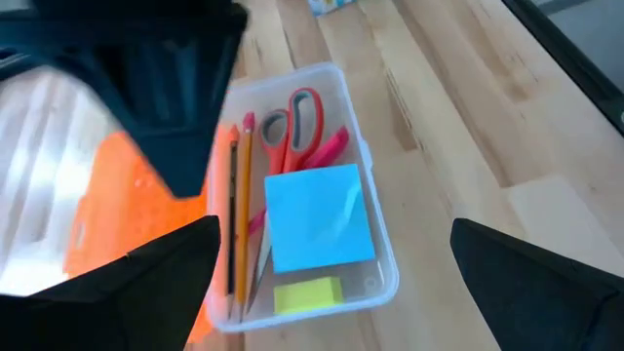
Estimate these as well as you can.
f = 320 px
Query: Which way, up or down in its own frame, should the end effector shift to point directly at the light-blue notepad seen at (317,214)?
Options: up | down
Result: down
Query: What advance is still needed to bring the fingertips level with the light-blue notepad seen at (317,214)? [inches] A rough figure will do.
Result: 5 inches
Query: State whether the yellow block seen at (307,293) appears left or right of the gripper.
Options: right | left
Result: left
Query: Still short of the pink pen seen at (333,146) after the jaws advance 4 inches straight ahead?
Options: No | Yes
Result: Yes
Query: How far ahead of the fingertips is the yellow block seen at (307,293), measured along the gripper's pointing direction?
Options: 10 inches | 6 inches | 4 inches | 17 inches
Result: 4 inches
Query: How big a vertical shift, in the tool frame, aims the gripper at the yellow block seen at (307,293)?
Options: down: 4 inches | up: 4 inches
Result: down: 4 inches
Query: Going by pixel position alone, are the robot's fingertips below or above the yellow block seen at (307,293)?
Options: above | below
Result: above
